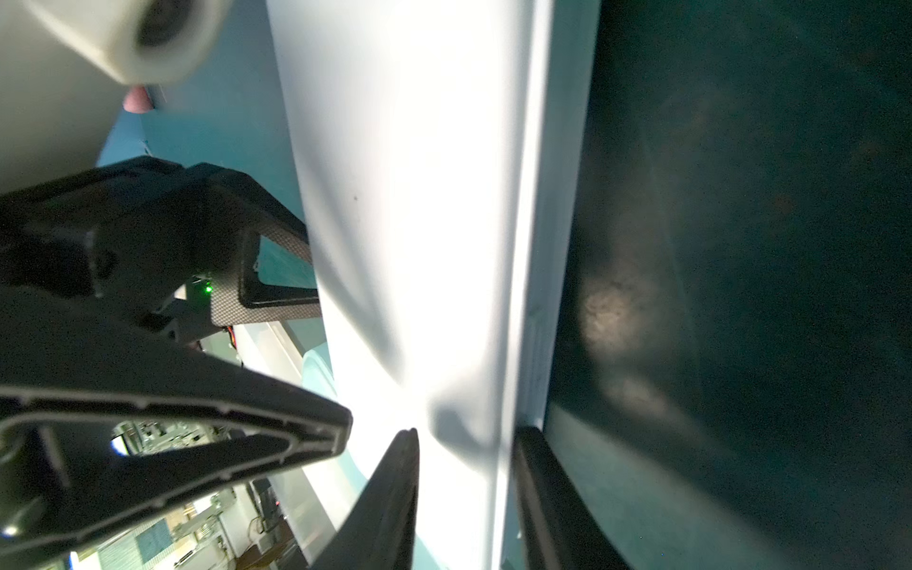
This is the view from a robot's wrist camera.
**Question:** Would you say the white pencil case at (419, 196) is less than 1.7 inches from the gripper's fingertips? True or false?
**Answer:** False.

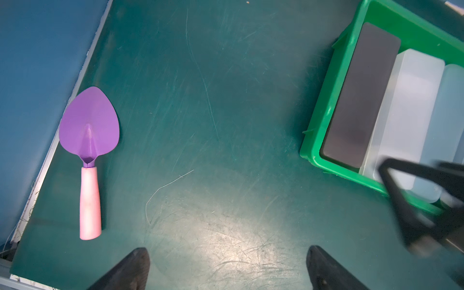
**Question:** Would you say the pink handle at (90, 205) is less than 20 inches from the gripper's fingertips? True or false?
**Answer:** True.

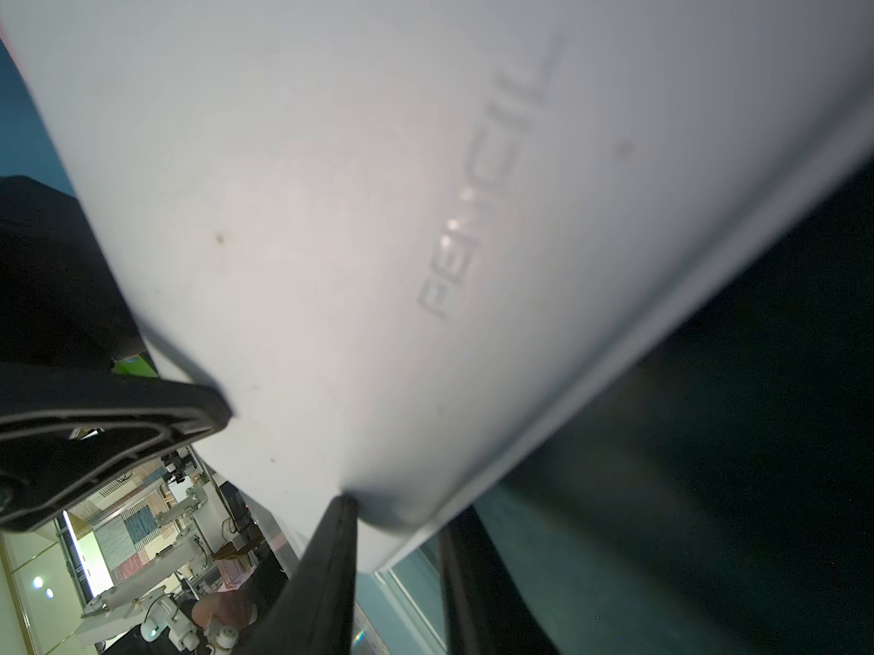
**Question:** Would you say the white pencil case at (371, 226) is less than 7.2 inches from the gripper's fingertips? True or false?
**Answer:** True.

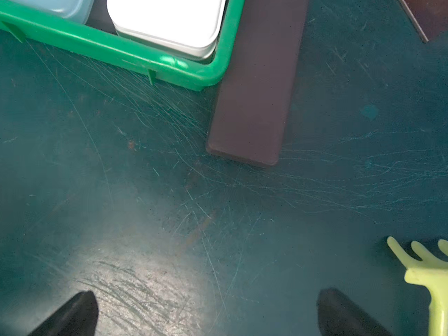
**Question:** Would you say the box at (86, 38) is less than 4.3 inches from the gripper's fingertips? True or false?
**Answer:** False.

